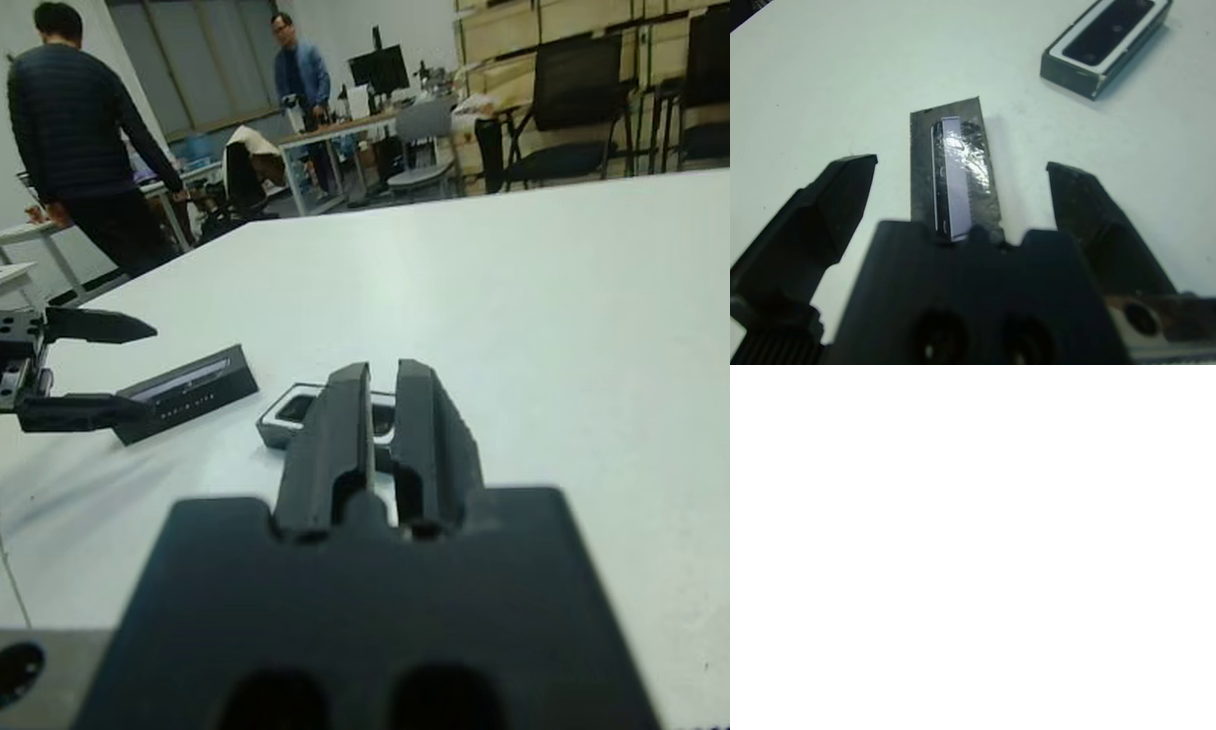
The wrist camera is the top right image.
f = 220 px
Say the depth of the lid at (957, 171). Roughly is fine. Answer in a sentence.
Its depth is about 144 millimetres.
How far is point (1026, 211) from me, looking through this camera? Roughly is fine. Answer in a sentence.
I'd estimate 164 millimetres.
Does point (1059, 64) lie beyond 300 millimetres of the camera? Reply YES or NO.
NO.
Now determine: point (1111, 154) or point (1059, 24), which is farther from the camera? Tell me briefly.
point (1059, 24)
